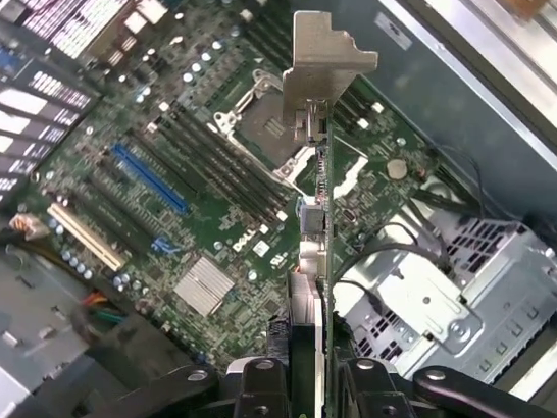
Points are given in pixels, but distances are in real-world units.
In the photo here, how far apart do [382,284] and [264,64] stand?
9.12 inches

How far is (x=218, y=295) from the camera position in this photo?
0.386 metres

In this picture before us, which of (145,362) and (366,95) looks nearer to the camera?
(145,362)

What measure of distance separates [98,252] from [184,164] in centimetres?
11.5

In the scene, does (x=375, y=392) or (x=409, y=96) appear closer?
(x=375, y=392)

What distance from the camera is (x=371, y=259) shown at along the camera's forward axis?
396 mm

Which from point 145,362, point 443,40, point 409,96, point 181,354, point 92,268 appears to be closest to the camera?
point 443,40

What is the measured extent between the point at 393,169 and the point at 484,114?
0.131m

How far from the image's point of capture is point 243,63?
38.5cm

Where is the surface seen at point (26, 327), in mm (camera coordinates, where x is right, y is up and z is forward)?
(-184, -87, 295)

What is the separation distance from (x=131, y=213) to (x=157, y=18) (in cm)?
18.0

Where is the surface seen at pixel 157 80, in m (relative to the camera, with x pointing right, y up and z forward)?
(-0.116, 0.124, 0.388)

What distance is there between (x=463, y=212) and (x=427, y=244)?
4.8 centimetres

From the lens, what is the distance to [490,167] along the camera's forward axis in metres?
0.326

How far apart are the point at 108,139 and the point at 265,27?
185mm

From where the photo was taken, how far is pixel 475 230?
373mm

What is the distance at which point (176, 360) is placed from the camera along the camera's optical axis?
35.4 centimetres

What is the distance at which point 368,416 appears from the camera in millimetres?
79

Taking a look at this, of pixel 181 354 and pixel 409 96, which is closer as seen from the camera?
pixel 409 96

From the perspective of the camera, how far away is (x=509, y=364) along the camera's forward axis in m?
0.311

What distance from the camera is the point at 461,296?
0.314 metres

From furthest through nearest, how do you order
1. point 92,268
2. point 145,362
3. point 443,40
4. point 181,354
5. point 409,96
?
point 92,268
point 181,354
point 409,96
point 145,362
point 443,40

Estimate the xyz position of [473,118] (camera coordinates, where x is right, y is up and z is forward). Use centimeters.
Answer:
(13.6, 6.3, 27.6)
